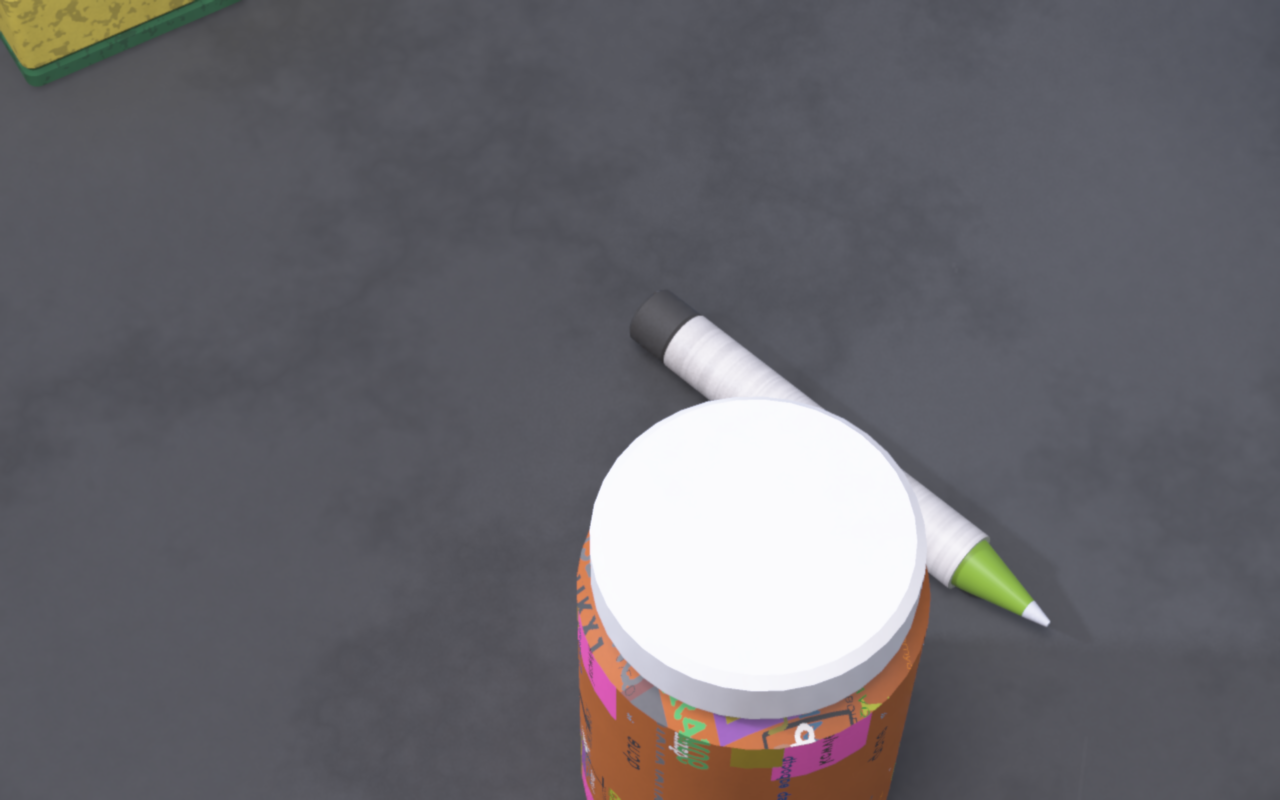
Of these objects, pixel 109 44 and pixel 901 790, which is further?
pixel 109 44

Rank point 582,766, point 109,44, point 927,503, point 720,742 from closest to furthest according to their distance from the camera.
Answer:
point 720,742 < point 582,766 < point 927,503 < point 109,44

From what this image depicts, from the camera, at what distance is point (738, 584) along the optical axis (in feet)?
1.38

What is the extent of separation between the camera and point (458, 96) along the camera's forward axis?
60.9cm

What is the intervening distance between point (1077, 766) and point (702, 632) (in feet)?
0.43

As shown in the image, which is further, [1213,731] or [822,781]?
[1213,731]

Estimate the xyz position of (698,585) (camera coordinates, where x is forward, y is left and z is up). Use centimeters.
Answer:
(42.1, -1.0, -3.2)

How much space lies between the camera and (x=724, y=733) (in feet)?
1.40

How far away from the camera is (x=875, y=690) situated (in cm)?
43.1

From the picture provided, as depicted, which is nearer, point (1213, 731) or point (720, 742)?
point (720, 742)

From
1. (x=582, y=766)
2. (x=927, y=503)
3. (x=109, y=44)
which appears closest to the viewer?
(x=582, y=766)

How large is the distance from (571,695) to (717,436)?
0.10 m

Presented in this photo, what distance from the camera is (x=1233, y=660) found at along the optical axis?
527 millimetres

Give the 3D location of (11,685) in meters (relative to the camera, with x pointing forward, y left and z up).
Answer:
(0.521, 0.134, -0.061)

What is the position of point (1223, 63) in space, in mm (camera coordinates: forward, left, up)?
(617, -147, 85)

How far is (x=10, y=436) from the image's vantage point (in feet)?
1.82

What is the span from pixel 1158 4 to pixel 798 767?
0.27 m

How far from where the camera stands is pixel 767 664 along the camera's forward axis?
1.356 feet

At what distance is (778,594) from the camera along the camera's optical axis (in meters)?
0.42

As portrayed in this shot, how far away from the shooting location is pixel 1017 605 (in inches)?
20.61

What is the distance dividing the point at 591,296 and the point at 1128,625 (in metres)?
0.15

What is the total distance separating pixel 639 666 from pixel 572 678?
3.96 inches

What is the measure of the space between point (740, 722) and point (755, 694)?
0.01 metres
